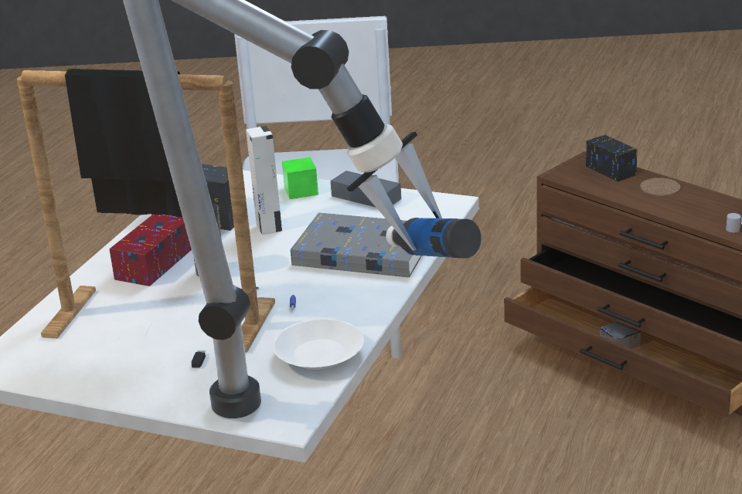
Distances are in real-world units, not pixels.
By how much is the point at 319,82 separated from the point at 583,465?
1.803 m

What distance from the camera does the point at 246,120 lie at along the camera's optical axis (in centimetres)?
378.2

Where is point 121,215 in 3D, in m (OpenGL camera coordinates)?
(-0.858, 0.108, -4.592)

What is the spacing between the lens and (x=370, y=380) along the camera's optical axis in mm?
3602

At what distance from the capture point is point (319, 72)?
167.1 centimetres

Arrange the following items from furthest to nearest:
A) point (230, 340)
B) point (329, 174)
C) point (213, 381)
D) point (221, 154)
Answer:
point (221, 154), point (329, 174), point (213, 381), point (230, 340)

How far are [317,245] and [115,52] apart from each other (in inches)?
149.86

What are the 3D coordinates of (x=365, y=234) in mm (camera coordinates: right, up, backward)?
(-9, 23, -2432)

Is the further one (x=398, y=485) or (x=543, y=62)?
(x=543, y=62)

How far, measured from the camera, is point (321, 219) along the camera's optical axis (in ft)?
8.189

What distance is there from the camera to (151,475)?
328.7 cm

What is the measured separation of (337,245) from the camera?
2.399m

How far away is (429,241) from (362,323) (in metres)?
0.494

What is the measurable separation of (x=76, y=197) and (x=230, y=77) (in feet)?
4.003

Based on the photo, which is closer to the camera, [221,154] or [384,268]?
[384,268]

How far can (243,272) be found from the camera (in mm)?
2168

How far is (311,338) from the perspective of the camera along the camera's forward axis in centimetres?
217.4
